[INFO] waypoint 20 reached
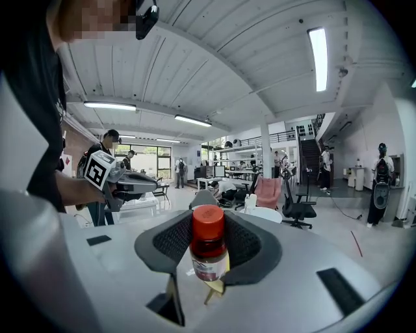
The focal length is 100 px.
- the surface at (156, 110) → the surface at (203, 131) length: 2.63 m
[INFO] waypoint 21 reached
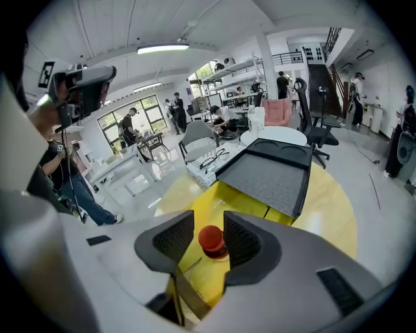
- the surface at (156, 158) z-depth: 2.97 m
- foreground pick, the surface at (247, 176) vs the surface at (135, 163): the surface at (247, 176)
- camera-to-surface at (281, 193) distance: 0.18 m
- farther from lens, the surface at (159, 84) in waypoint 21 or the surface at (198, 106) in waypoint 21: the surface at (159, 84) in waypoint 21
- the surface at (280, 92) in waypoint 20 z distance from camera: 1.70 m
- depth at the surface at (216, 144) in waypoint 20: 5.73 m
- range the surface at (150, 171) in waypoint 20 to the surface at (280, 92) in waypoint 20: 6.73 m
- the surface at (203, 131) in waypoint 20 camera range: 4.64 m
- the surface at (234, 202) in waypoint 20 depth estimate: 2.99 m
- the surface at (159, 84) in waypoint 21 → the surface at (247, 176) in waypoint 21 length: 5.34 m
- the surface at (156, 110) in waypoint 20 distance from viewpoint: 2.30 m
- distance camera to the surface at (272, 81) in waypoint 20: 1.45 m
